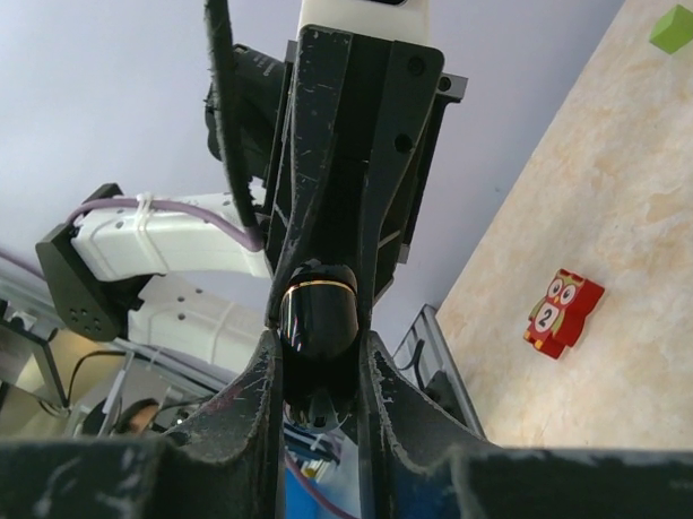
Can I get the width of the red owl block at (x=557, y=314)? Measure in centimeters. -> 4.4 centimeters.
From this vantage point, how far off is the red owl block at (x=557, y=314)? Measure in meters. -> 0.399 meters.
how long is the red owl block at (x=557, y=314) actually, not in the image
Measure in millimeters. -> 67 millimeters.
